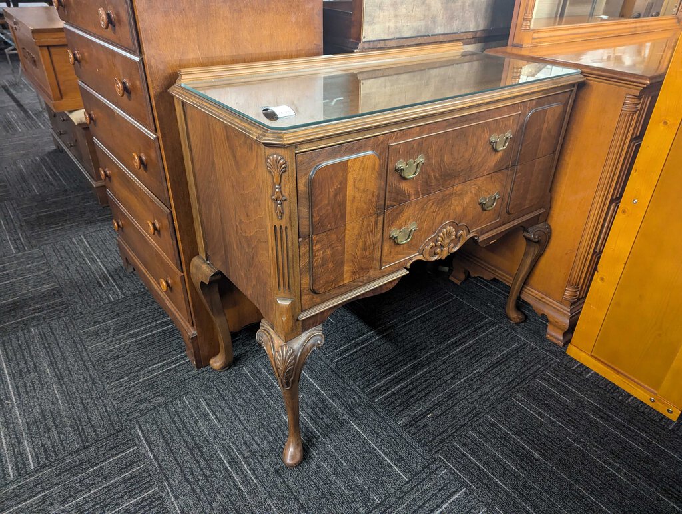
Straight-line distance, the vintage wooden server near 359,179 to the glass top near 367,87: 0.29 m.
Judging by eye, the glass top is 1.72 m from the camera.
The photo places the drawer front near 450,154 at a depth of 1.74 m.
